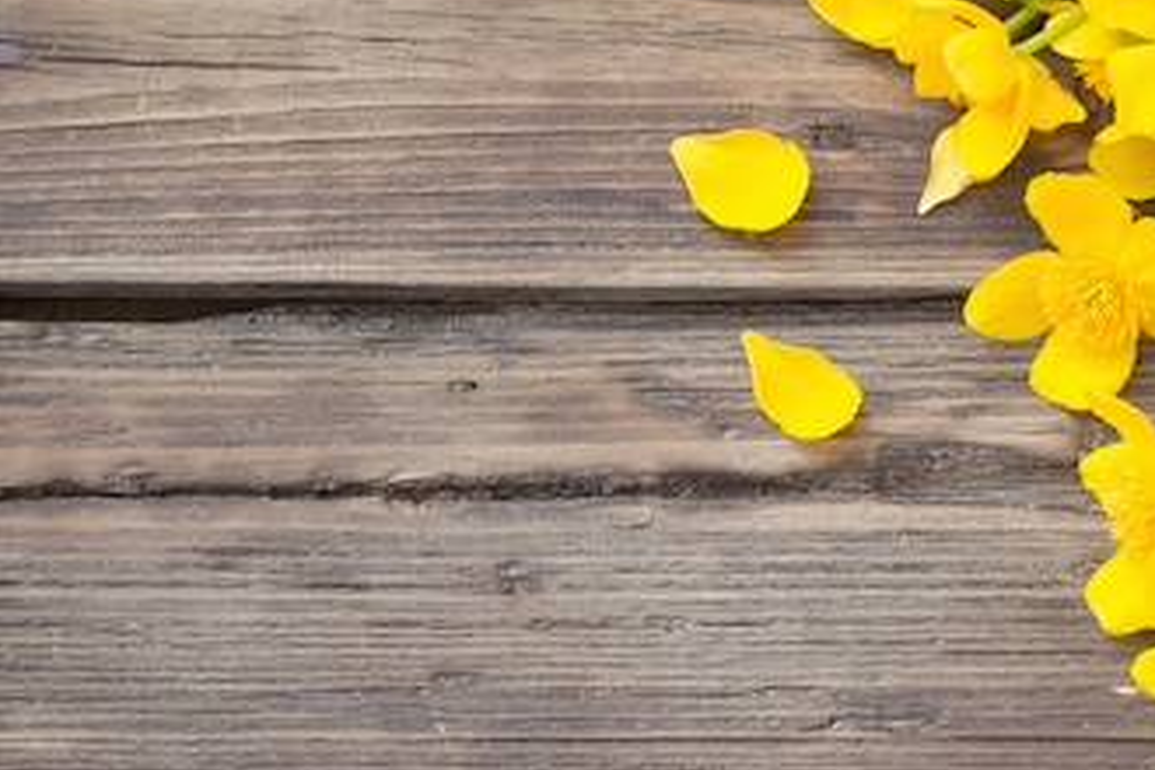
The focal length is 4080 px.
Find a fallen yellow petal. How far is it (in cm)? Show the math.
Position in the image: (743, 176)
Endpoints: (673, 159), (806, 194)
Size in the image = √((806 - 673)² + (194 - 159)²) = 138 px
True size ≈ 1.9 cm
Distance = focal length · true size / size in the image = 4080 · 1.9 / 138 = 56.2 cm
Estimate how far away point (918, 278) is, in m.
0.577
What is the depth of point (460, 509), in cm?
57.1
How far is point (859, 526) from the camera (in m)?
0.569
